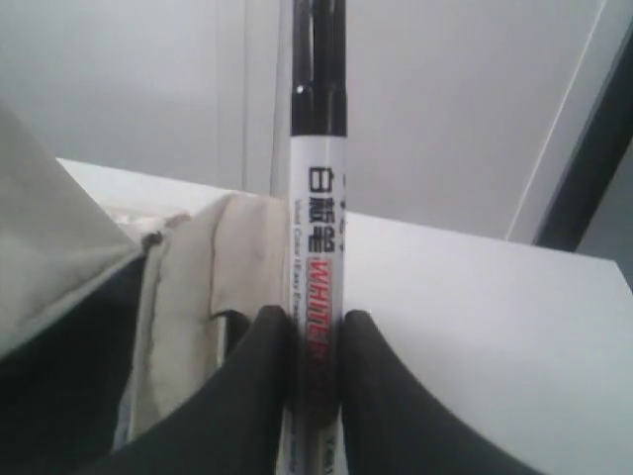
Please compute the straight-line distance between the marker at (x=316, y=198) and the spot at pixel (x=622, y=196). 910 mm
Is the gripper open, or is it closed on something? The gripper is closed on the object between its fingers.
How far off is the spot at pixel (x=454, y=289) from whoever took this picture? 515 mm
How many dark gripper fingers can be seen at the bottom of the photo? Two fingers.
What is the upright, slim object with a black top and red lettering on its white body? It is a whiteboard marker.
I want to know how far the spot at pixel (x=186, y=133) is from the camera. 984 mm
How far into the scene is the marker at (x=316, y=198), counting from the camera? 105 mm
